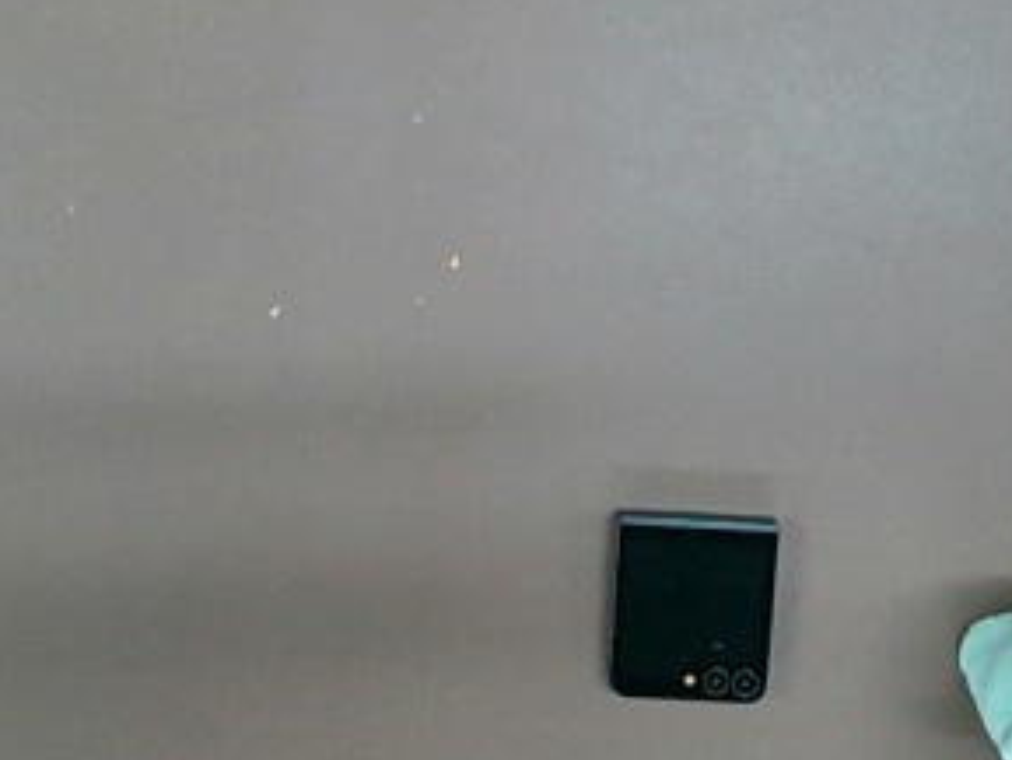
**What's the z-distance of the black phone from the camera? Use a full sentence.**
The z-distance from the camera to the black phone is 59.8 centimetres.

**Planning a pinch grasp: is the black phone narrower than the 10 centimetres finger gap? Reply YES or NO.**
YES

